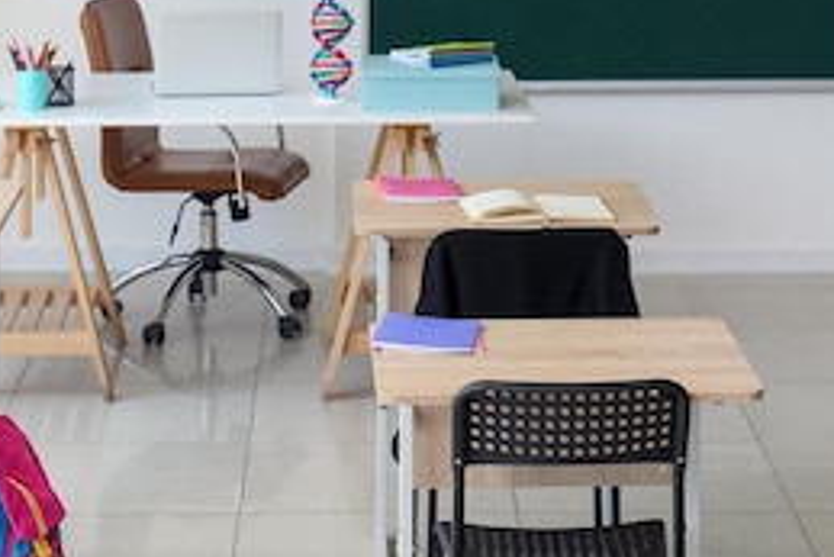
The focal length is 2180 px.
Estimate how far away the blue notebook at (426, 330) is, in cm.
435.9
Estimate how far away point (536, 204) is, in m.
5.500
